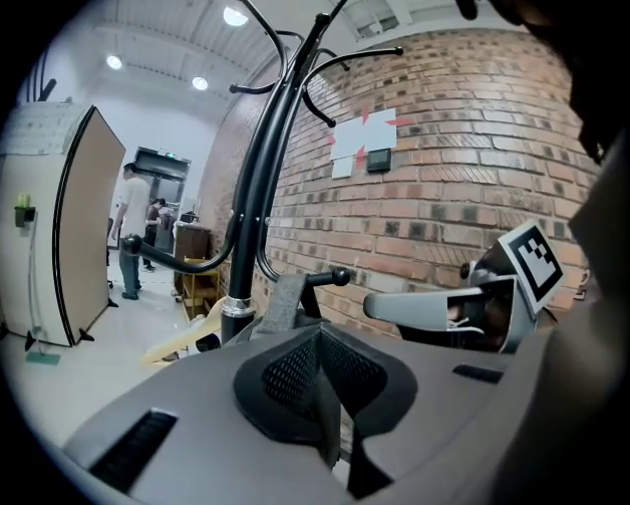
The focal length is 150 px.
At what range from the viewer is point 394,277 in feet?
1.398

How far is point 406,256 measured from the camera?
0.407 metres

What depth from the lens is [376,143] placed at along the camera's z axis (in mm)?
480

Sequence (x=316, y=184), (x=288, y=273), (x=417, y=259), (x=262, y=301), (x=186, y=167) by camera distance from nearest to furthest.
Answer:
(x=417, y=259)
(x=316, y=184)
(x=288, y=273)
(x=262, y=301)
(x=186, y=167)

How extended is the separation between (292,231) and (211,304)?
138.7cm

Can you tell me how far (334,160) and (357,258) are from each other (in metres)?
0.442

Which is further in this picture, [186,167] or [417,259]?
[186,167]

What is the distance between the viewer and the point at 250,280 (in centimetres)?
19.2

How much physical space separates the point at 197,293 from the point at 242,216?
1393 millimetres

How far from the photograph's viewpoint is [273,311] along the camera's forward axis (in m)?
0.136

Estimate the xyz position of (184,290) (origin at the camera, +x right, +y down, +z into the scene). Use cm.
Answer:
(-144.2, 41.8, 134.2)

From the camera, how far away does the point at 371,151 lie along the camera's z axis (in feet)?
1.602

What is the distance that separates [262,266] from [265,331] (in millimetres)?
81

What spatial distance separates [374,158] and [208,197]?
9.171 feet

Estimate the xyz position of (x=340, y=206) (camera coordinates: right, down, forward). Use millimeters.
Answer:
(100, -182, 574)

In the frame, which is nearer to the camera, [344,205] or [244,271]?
[244,271]

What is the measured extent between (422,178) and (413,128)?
0.701 ft

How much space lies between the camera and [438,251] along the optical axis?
1.147 ft

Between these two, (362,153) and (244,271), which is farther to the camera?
(362,153)

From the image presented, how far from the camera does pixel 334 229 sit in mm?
586

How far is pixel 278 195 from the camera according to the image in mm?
856

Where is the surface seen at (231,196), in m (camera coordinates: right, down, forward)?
(-0.866, -0.582, 1.402)

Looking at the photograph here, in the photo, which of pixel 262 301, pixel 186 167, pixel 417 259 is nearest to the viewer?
pixel 417 259
